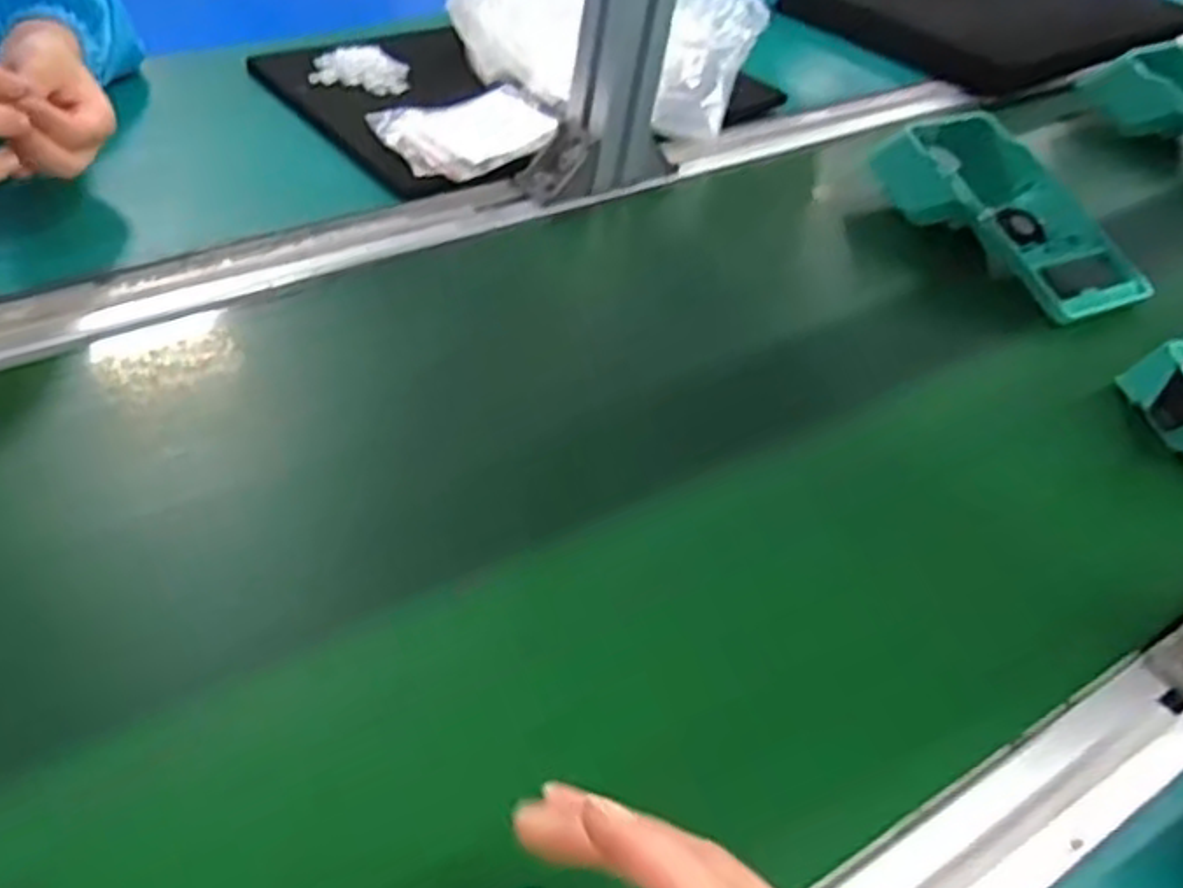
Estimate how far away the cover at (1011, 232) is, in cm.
65.5
